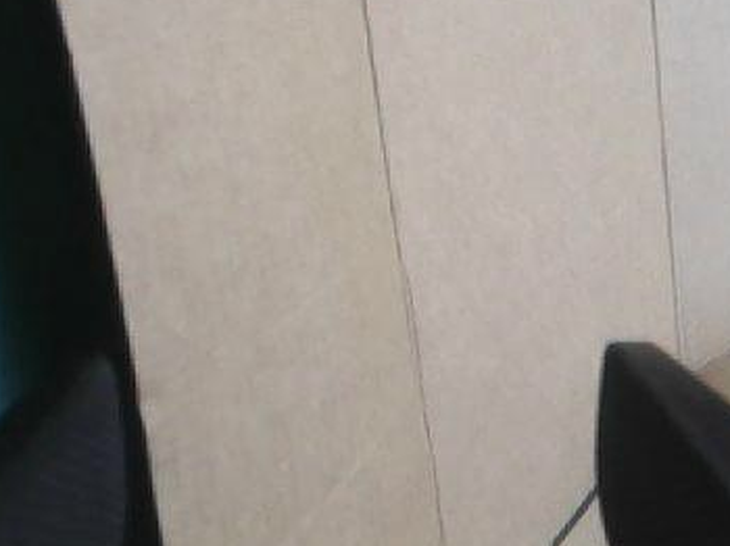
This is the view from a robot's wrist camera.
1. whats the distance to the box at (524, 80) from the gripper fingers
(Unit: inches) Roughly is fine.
7 in
